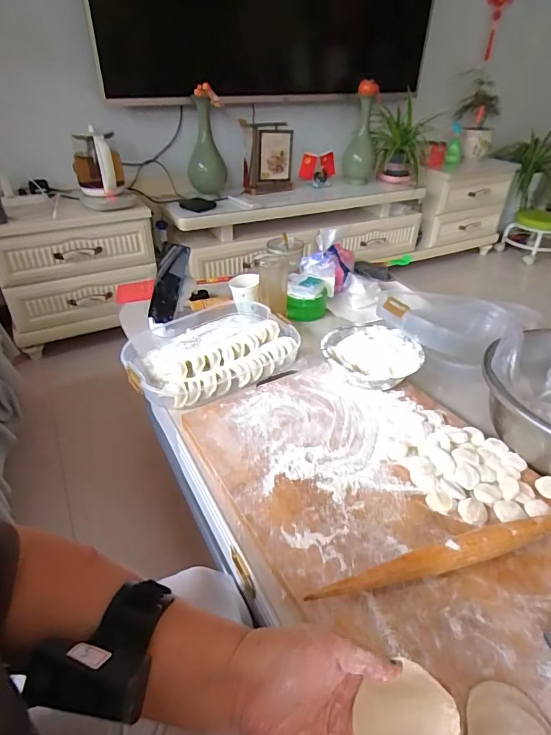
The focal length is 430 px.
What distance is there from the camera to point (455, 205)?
7.378 feet

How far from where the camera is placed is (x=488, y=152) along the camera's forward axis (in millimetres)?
2252

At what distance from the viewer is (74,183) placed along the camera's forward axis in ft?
4.993

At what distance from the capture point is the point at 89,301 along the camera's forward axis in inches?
61.85

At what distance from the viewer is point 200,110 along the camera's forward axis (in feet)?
5.271

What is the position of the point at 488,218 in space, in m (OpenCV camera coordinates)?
(1.158, -0.814, 2.344)

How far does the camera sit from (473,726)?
351 mm

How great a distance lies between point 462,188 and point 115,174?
1.685m

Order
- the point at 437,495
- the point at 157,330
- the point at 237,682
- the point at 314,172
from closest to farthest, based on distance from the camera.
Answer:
1. the point at 237,682
2. the point at 437,495
3. the point at 157,330
4. the point at 314,172

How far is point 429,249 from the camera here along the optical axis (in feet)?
7.590

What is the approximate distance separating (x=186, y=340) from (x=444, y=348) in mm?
480

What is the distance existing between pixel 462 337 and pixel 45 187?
1545 mm

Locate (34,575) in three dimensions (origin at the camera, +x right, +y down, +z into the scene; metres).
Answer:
(-0.167, 0.145, 0.299)

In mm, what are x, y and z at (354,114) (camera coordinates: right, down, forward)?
(340, -1093, 1858)

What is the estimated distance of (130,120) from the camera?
62.57 inches

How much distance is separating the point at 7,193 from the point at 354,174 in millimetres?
1456

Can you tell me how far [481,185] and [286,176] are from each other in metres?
1.080

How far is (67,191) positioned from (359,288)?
3.840 feet

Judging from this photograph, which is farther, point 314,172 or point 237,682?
point 314,172

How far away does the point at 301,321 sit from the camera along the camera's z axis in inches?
38.21

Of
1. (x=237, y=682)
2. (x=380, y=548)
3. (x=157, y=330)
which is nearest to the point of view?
(x=237, y=682)

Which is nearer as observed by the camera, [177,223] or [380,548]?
[380,548]

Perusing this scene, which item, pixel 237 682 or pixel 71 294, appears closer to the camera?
pixel 237 682
